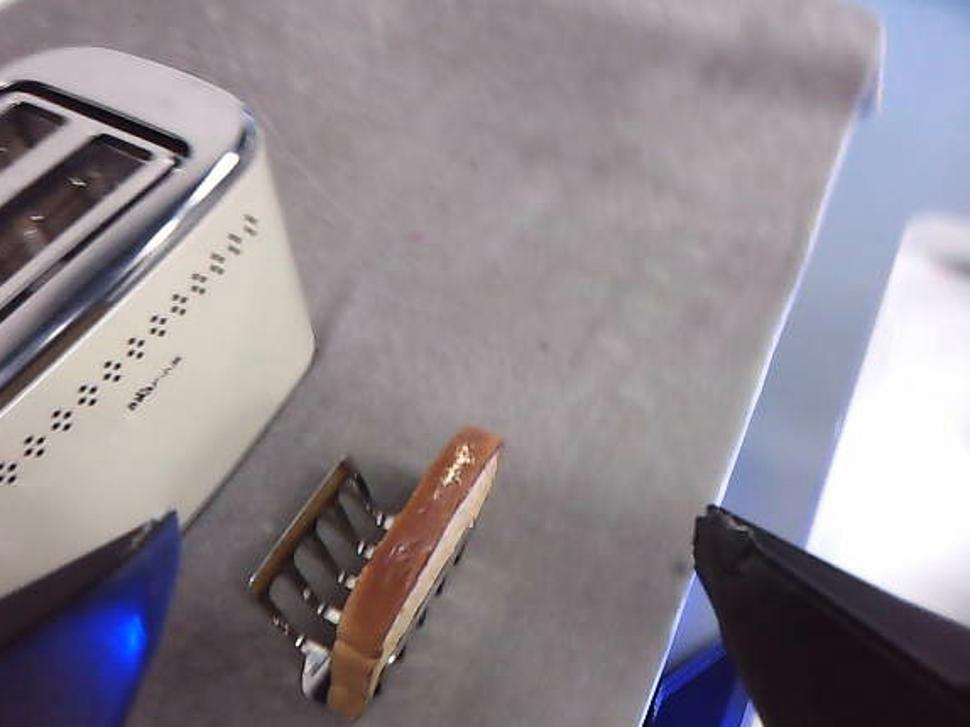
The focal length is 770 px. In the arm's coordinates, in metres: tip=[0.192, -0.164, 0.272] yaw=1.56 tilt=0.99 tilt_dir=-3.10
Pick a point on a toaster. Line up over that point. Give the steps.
Toaster: pixel (100, 335)
Where the gripper would land: below the picture
Gap right in the picture ≈ -0.139 m
Gap up in the picture ≈ 0.134 m
Picture right, in the arm's axes = (cos(yaw), sin(yaw)) = (cos(1.56), sin(1.56)) = (0.011, 1.000)
Picture up, in the arm's axes = (-sin(yaw), cos(yaw)) = (-1.000, 0.011)
Move = gap right × picture right + gap up × picture up = -0.139 × (0.011, 1.000) + 0.134 × (-1.000, 0.011) = (-0.136, -0.138) m
Goal = tip + move = (0.192, -0.164) + (-0.136, -0.138) = (0.056, -0.302) m
Length of the move = √((-0.136)² + (-0.138)²) = 0.194 m
Lined up to begin with (within 0.02 m)? 0.194 ≥ 0.02, so no
